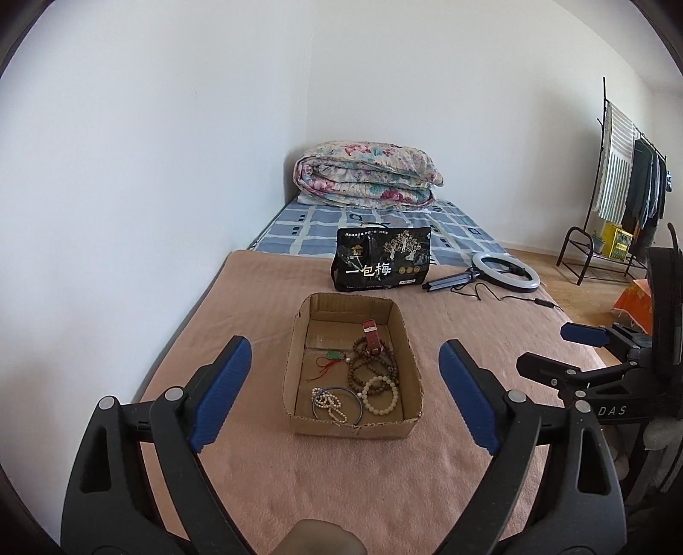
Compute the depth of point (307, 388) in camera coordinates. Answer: 14 inches from the camera.
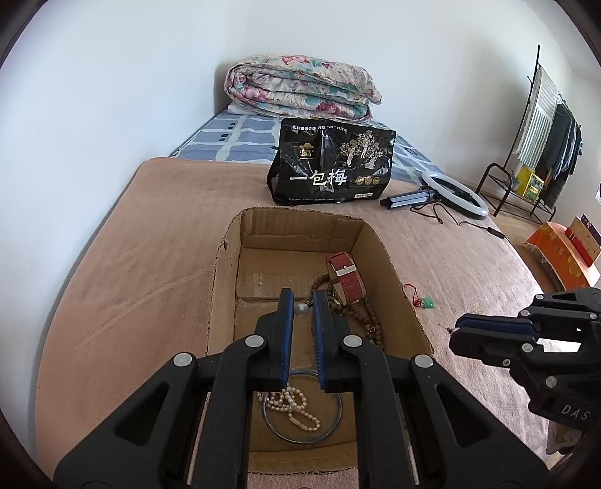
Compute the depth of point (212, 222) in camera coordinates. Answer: 13 inches from the camera.
